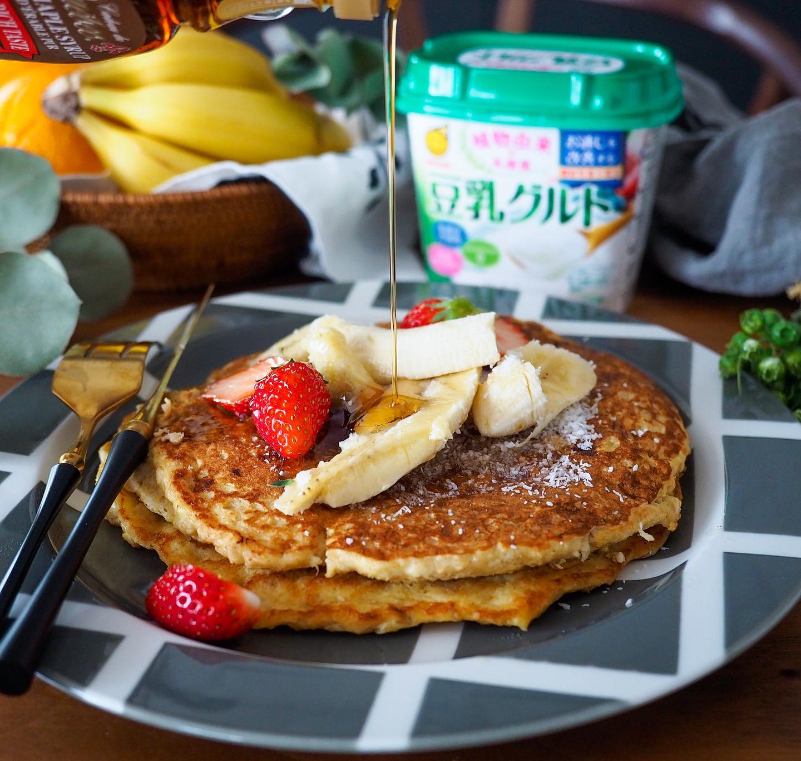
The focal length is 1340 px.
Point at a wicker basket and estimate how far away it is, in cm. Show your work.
Pixel: (198, 232)
Opposite edges: (56, 225), (308, 237)
Size in pixels = √((308 - 56)² + (237 - 225)²) = 252 px
Actual size ≈ 11.4 cm
Depth = focal length · actual size / size in pixels = 1340 · 11.4 / 252 = 60.6 cm
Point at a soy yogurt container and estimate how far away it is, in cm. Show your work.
Pixel: (537, 157)
Opposite edges: (496, 32), (587, 302)
Size in pixels = √((587 - 496)² + (302 - 32)²) = 285 px
Actual size ≈ 12.1 cm
Depth = focal length · actual size / size in pixels = 1340 · 12.1 / 285 = 56.9 cm
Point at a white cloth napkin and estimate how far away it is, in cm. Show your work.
Pixel: (336, 207)
Opposite edges: (163, 183), (416, 234)
Size in pixels = √((416 - 163)² + (234 - 183)²) = 258 px
Actual size ≈ 12.0 cm
Depth = focal length · actual size / size in pixels = 1340 · 12.0 / 258 = 62.3 cm
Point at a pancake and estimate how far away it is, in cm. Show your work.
Pixel: (385, 597)
Opposite edges: (125, 537), (649, 553)
Size in pixels = √((649 - 125)² + (553 - 537)²) = 524 px
Actual size ≈ 16.5 cm
Depth = focal length · actual size / size in pixels = 1340 · 16.5 / 524 = 42.2 cm
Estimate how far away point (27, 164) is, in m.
0.524
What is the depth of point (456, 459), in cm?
45.7
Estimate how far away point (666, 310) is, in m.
0.612
